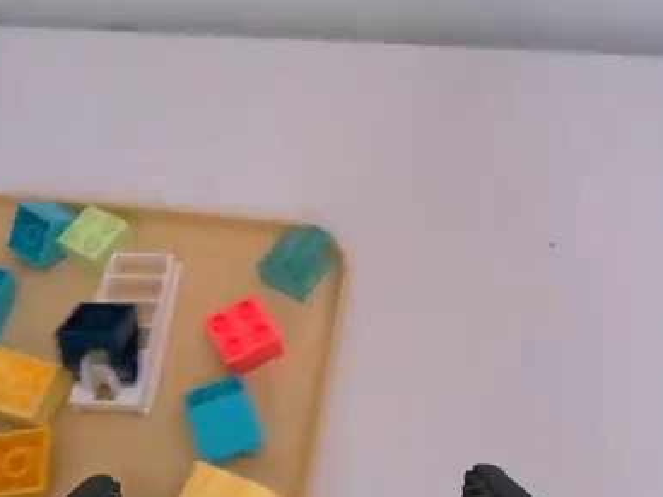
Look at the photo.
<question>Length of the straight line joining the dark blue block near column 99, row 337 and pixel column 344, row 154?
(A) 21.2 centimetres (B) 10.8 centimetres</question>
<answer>A</answer>
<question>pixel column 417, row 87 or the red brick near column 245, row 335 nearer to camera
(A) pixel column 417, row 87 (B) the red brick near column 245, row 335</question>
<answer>B</answer>
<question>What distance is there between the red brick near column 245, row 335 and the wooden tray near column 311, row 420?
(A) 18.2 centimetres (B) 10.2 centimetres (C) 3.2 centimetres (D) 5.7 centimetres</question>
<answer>D</answer>
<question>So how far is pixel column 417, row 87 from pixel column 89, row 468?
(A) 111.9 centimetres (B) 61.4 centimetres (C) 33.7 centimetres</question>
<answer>C</answer>
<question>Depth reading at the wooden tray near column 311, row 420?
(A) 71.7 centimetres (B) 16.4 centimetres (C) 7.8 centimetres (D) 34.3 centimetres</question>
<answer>D</answer>
